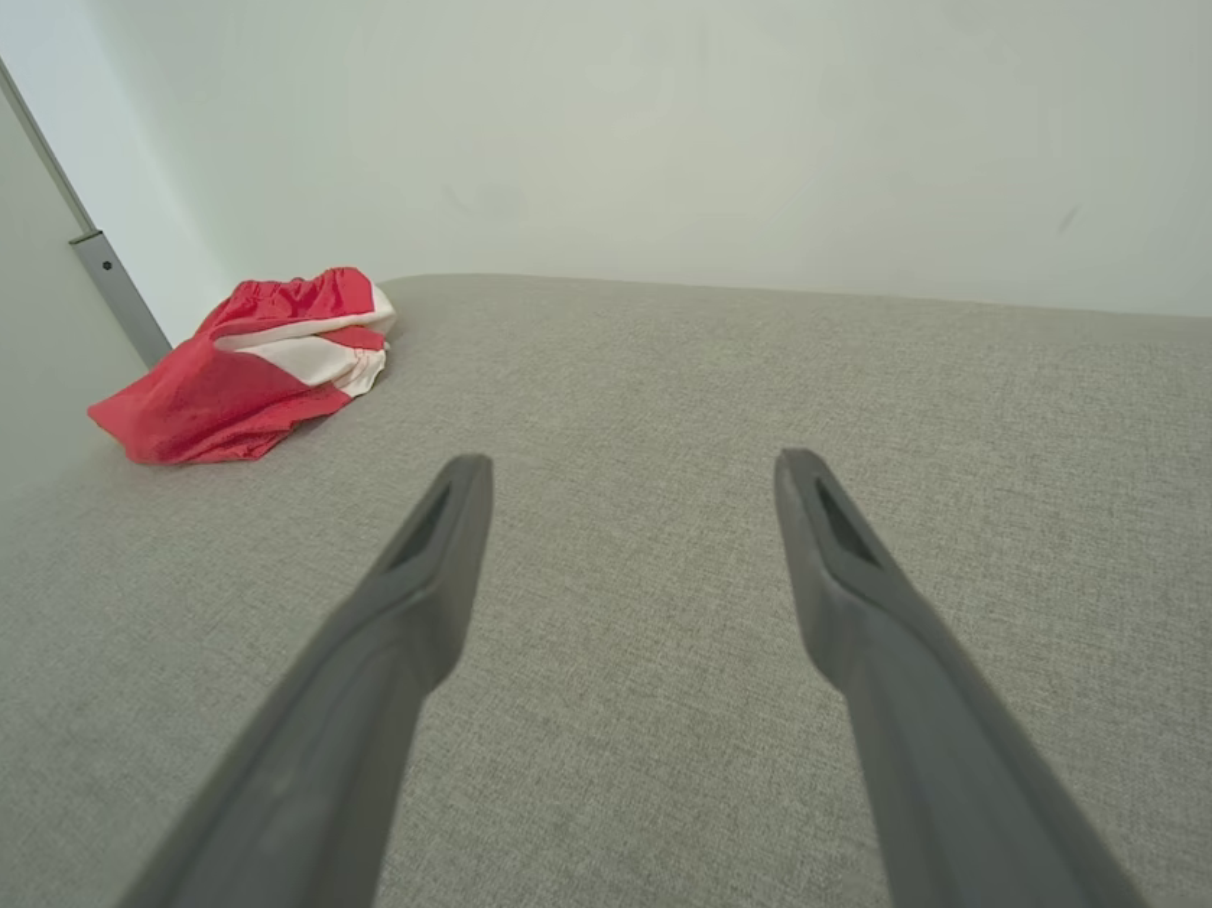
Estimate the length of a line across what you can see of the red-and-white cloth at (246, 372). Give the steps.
Real size ≈ 18.3 cm
Edge pixels: (125, 449), (379, 290)
Size in the image = √((379 - 125)² + (449 - 290)²) = 300 px
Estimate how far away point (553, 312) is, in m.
0.47
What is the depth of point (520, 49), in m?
0.61
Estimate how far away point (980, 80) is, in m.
0.46
